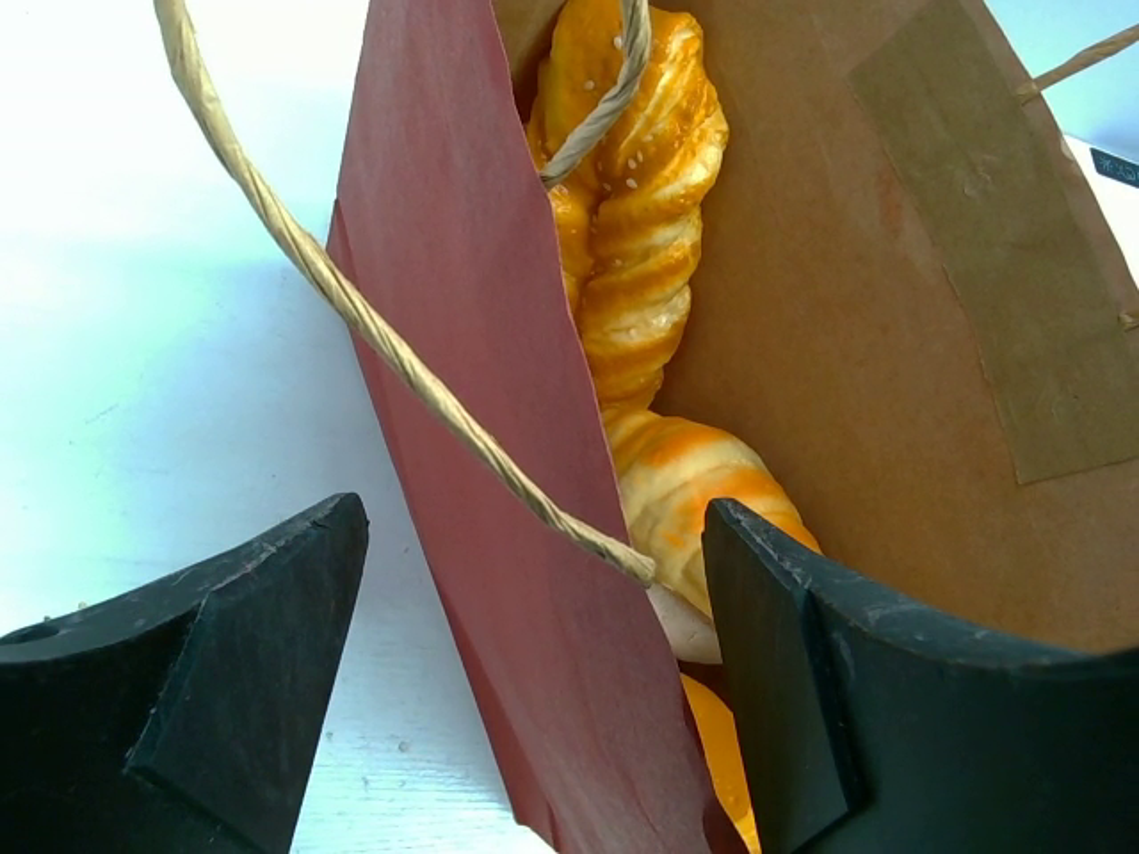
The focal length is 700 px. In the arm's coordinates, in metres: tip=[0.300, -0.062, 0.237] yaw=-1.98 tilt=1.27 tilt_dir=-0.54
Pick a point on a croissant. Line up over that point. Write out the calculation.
Croissant: pixel (627, 212)
Where the gripper would land: (380, 616)
Gap right in the picture ≈ 0.064 m
Gap up in the picture ≈ 0.148 m
Picture right, in the arm's axes = (cos(yaw), sin(yaw)) = (cos(-1.98), sin(-1.98)) = (-0.398, -0.917)
Picture up, in the arm's axes = (-sin(yaw), cos(yaw)) = (0.917, -0.398)
Move = gap right · picture right + gap up · picture up = 0.064 · (-0.398, -0.917) + 0.148 · (0.917, -0.398) = (0.110, -0.118) m
Target = tip + move = (0.300, -0.062) + (0.110, -0.118) = (0.410, -0.180) m
Length of the move = √(0.110² + (-0.118)²) = 0.161 m
Lined up already (within 0.02 m)? 0.161 ≥ 0.02, so no
